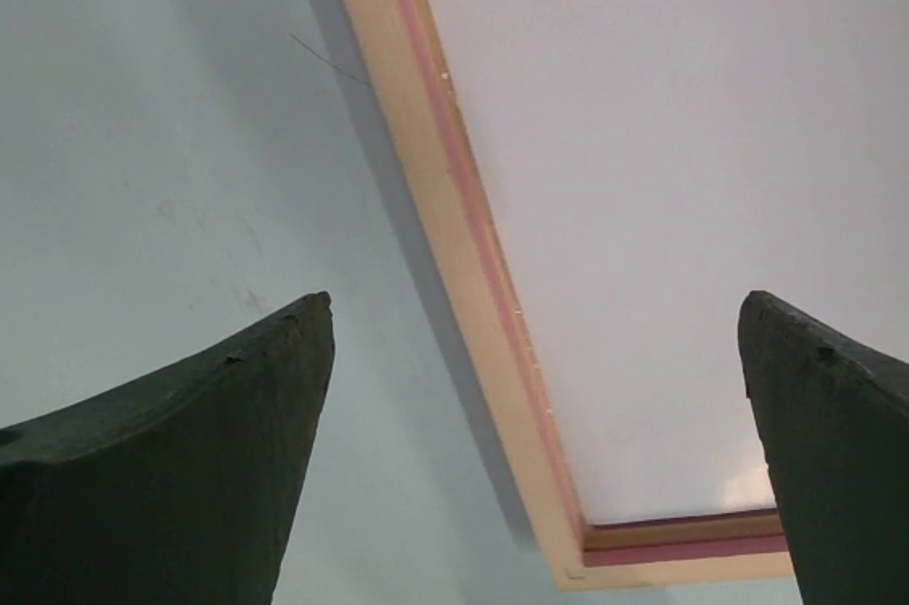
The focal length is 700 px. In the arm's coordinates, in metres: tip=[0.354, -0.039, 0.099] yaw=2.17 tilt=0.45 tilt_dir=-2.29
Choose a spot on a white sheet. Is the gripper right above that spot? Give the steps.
White sheet: pixel (821, 75)
Going straight down, the gripper lands at: (567, 169)
Error right in the image ≈ 0.074 m
Error up in the image ≈ 0.033 m
Image right, in the arm's axes = (cos(yaw), sin(yaw)) = (cos(2.17), sin(2.17)) = (-0.564, 0.826)
Image up, in the arm's axes = (-sin(yaw), cos(yaw)) = (-0.826, -0.564)
Move = error right × image right + error up × image up = 0.074 × (-0.564, 0.826) + 0.033 × (-0.826, -0.564) = (-0.069, 0.043) m
Target = tip + move = (0.354, -0.039) + (-0.069, 0.043) = (0.285, 0.004) m
Length of the move = √((-0.069)² + 0.043²) = 0.081 m
Lined up (within 0.02 m)? 0.081 ≥ 0.02, so no
